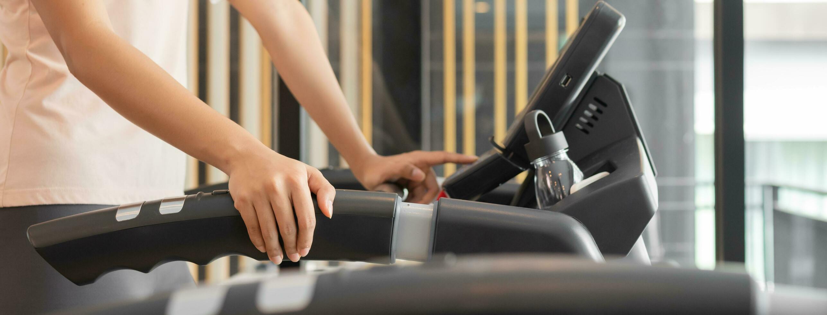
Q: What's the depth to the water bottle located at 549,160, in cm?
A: 79.7 centimeters
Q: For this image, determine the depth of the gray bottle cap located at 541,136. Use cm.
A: 81.5 centimeters
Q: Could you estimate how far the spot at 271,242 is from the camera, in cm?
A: 64.3 centimeters
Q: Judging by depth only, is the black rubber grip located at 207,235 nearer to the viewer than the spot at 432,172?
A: Yes
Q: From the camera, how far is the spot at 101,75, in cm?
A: 73.6 centimeters
